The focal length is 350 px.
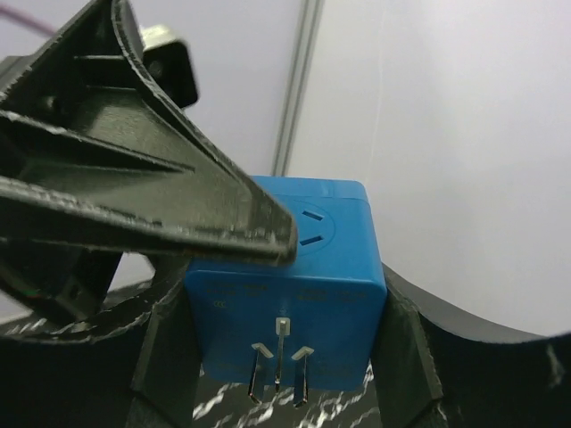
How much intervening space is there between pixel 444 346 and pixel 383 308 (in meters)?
0.042

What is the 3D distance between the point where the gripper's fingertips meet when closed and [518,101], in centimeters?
49.5

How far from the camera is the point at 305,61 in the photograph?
2.387 feet

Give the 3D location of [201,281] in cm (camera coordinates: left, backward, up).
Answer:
(2.5, -10.1, -1.8)

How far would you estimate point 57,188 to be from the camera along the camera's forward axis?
8.7 cm

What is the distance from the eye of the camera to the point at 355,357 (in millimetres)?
114

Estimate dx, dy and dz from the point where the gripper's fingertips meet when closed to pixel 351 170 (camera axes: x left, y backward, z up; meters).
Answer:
(-0.130, -0.565, 0.116)

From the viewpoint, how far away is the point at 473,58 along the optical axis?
51.0 centimetres

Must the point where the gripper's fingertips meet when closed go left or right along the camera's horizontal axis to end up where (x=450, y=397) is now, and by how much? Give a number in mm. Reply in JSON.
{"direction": "right", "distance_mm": 32}

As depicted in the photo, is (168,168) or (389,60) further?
(389,60)

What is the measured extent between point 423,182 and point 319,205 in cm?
53.0

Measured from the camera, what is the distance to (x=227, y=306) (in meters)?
0.106

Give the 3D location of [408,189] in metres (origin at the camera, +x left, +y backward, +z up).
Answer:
(-0.215, -0.630, 0.051)

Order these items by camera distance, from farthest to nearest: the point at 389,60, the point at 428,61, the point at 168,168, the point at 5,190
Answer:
the point at 389,60, the point at 428,61, the point at 168,168, the point at 5,190

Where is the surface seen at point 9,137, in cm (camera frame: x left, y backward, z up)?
(7.0, -8.6, 2.0)

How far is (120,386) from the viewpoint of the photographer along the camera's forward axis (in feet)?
0.220

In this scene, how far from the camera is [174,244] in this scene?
81 millimetres

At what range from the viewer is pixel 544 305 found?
19.98 inches

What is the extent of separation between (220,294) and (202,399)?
45.5cm

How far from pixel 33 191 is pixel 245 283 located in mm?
55

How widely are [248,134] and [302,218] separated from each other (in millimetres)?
663

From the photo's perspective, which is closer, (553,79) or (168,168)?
(168,168)

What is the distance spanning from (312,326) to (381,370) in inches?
1.06

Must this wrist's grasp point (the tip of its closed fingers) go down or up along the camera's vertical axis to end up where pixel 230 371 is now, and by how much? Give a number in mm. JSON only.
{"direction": "down", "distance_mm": 35}

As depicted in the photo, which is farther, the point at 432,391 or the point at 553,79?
the point at 553,79

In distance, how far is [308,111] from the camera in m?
0.768

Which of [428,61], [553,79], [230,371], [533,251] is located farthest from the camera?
[428,61]
